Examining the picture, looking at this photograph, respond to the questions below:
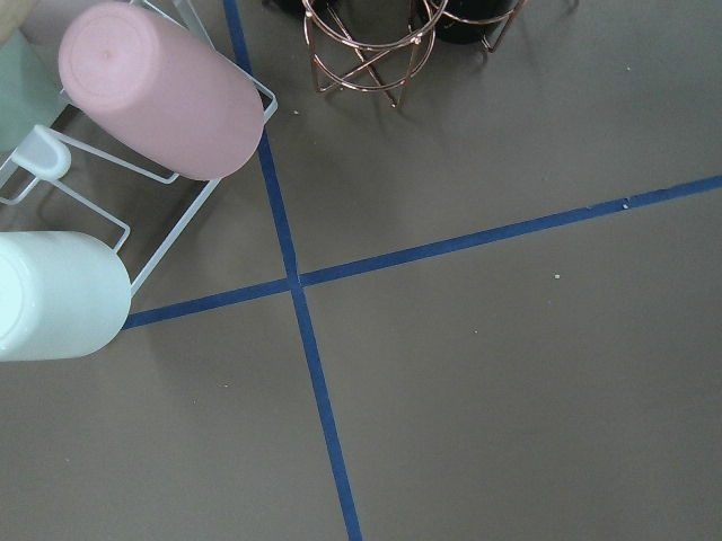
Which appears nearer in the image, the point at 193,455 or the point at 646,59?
the point at 193,455

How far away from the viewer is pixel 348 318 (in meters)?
0.392

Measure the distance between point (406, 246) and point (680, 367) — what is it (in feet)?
0.752

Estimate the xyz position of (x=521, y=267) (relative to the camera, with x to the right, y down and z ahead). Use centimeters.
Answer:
(12.2, -0.5, 39.9)

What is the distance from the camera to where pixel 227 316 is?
1.274ft

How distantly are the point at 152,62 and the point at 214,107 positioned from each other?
4.4cm

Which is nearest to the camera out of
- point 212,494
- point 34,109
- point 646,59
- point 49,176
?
point 49,176

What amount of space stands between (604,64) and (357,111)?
0.648 ft

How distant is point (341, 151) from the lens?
39.8 centimetres

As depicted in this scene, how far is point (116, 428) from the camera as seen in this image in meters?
0.381

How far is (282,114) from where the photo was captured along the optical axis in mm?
397

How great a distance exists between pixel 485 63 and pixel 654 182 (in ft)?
0.526

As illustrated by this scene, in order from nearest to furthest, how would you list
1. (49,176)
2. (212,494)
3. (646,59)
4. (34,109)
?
(49,176) < (34,109) < (212,494) < (646,59)

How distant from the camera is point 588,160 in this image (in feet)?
1.329

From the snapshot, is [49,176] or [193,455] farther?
[193,455]

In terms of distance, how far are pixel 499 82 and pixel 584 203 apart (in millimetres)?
114

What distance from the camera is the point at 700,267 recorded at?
404 millimetres

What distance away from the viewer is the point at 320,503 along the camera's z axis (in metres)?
0.384

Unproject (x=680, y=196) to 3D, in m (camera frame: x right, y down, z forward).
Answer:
(0.248, -0.060, 0.406)

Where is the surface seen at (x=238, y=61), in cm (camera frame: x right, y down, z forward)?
(-9.3, -16.1, 39.8)

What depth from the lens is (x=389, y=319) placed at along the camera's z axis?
0.393 metres

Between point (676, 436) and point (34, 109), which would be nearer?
point (34, 109)

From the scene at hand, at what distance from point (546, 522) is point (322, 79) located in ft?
1.225
